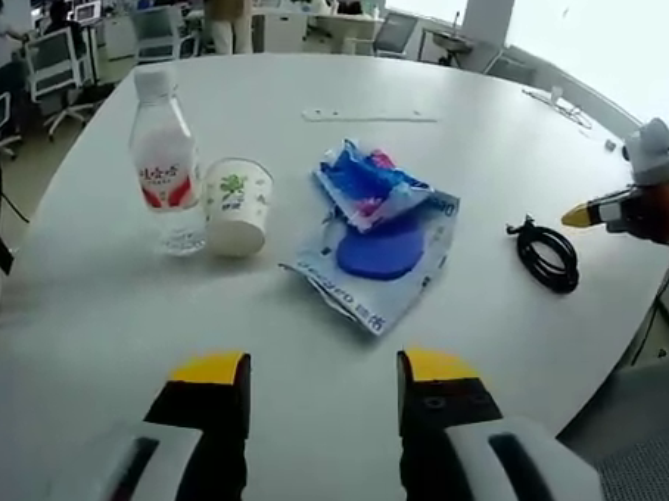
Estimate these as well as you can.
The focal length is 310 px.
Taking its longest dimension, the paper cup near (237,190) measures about 0.094 m.
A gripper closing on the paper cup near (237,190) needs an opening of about 0.058 m.
